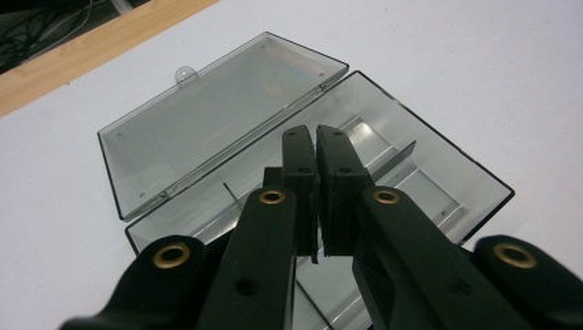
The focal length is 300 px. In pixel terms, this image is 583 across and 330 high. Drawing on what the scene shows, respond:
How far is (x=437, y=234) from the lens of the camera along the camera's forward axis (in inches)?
2.49

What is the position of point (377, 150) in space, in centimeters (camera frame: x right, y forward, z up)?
(6.6, 22.9, 1.1)

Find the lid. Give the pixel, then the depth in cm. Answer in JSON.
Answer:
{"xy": [220, 117], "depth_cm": 25.6}

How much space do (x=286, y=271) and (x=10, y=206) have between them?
291 millimetres

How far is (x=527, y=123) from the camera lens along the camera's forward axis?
0.230 meters

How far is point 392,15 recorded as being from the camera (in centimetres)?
30.3

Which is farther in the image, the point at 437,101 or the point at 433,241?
the point at 437,101

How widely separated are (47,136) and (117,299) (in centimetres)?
29.4

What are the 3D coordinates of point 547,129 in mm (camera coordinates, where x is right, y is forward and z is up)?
(196, 226, 27)

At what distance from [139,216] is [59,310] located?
95 mm

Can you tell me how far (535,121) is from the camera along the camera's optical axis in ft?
0.756

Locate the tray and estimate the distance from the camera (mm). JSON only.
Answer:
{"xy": [440, 161], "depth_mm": 194}

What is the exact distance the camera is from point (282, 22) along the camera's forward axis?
313mm

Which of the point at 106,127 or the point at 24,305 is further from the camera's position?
the point at 106,127

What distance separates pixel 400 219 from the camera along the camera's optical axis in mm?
68

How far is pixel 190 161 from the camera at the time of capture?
0.236 meters

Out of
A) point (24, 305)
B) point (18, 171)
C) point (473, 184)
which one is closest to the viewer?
point (473, 184)

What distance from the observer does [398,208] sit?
72 millimetres
